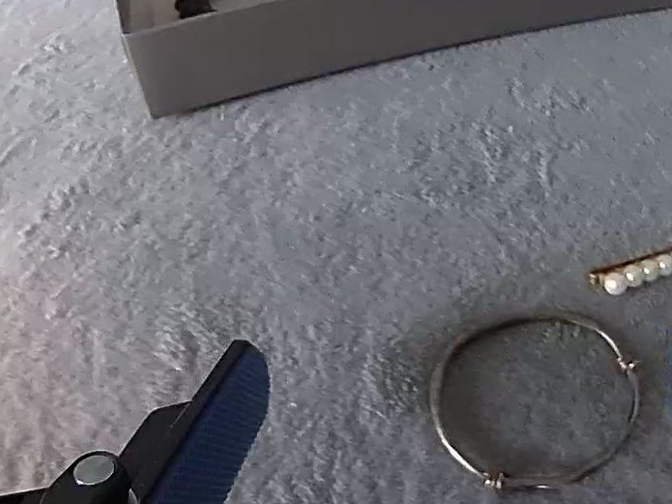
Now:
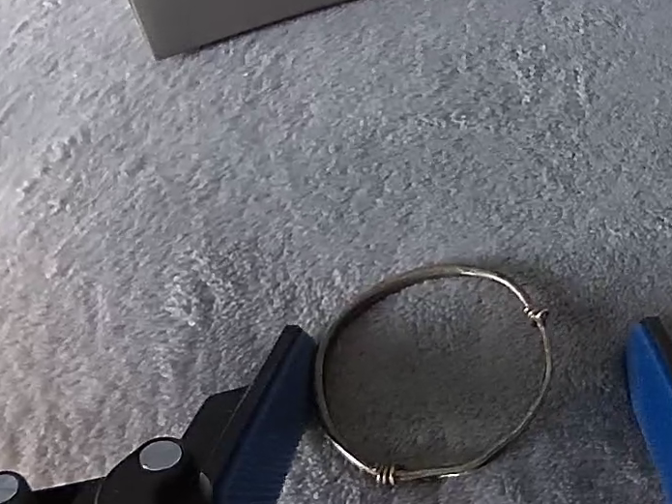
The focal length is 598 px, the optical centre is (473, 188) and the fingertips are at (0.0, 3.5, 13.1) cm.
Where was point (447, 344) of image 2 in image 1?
[412, 400]
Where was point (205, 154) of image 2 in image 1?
[196, 214]
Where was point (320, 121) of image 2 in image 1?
[302, 190]
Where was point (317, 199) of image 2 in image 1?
[297, 263]
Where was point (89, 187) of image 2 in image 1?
[87, 236]
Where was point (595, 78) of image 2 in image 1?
[557, 160]
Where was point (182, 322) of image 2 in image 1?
[169, 367]
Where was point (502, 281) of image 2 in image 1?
[462, 347]
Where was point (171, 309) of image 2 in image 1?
[160, 354]
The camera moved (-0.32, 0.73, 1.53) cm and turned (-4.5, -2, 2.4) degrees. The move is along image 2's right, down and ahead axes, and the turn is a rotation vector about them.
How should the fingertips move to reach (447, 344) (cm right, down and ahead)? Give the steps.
Same point in image 1: (412, 400)
Lens distortion: small
With the camera's turn undone = (412, 400) rotated by (4.5, 2, -2.4) degrees = (442, 350)
Disparity in y = 350 - 344 = 6 px, too small to triangulate
Depth ~ 11.9 cm
Right of the camera = (x - centre x) * depth / focal length = (447 - 473) * 11.9 / 598 = -0.5 cm
Down from the camera = (y - centre y) * depth / focal length = (344 - 188) * 11.9 / 598 = 3.1 cm
Offset = (right, down, depth) - fingertips = (-0.5, 3.1, 11.9) - (0.0, 3.5, 13.1) = (-0.5, -0.4, -1.2) cm
Between the fingers? yes
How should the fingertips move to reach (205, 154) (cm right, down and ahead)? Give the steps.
Same point in image 1: (196, 214)
Lens distortion: too large to triangulate
Depth ~ 15.0 cm
Right of the camera ~ -7.3 cm
Down from the camera ~ -0.9 cm
Offset = (right, down, depth) - fingertips = (-7.3, -0.9, 15.0) - (0.0, 3.5, 13.1) = (-7.3, -4.4, 1.9) cm
Between the fingers? no
